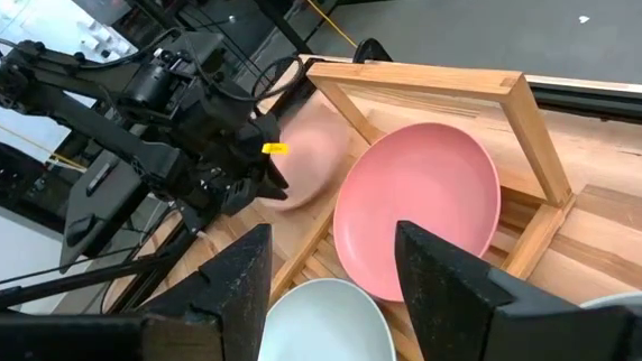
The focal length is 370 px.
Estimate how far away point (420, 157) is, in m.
0.41
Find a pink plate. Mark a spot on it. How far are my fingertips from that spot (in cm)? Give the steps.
Where the fingertips would meet: at (334, 237), depth ≈ 10.9 cm
Pink plate: at (421, 179), depth ≈ 40.2 cm
Forward = object depth − fingertip depth = 40.2 − 10.9 = 29.3 cm
Right of the fingertips ≈ 12.4 cm
Down from the fingertips ≈ -1.4 cm
Total distance = √(forward² + right² + down²) = √(29.3² + 12.4² + (-1.4)²) = 31.8 cm
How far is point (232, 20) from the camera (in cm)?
323.9
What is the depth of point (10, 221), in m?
3.01
